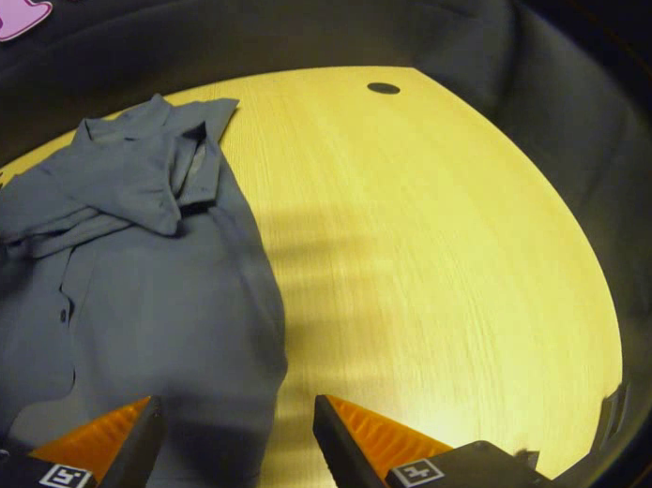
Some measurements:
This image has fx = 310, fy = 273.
How far away does the shirt at (x=133, y=305) sit from the point where this was shot?
1. 21.0 cm
2. 14.4 cm
3. 9.9 cm
1
Tell me the distance from the viewpoint to the spot at (x=356, y=131).
1. 35.8 cm
2. 20.5 cm
1
Which is more close to camera, the spot at (x=218, y=272) or the spot at (x=452, y=378)?
1. the spot at (x=452, y=378)
2. the spot at (x=218, y=272)
1
Kindly provide the distance between the spot at (x=245, y=202) and the shirt at (x=133, y=305).
1. 14.5 cm
2. 8.4 cm
3. 25.1 cm
1
Range to the spot at (x=111, y=162)?
1. 125.3 cm
2. 64.8 cm
3. 242.3 cm
4. 33.5 cm
4
Pick the nearer of the spot at (x=444, y=168) and the spot at (x=245, y=202).
1. the spot at (x=444, y=168)
2. the spot at (x=245, y=202)
2
Compute the norm of the vector from the spot at (x=111, y=162) to the spot at (x=444, y=168).
1. 27.2 cm
2. 10.6 cm
3. 43.5 cm
4. 17.0 cm
3
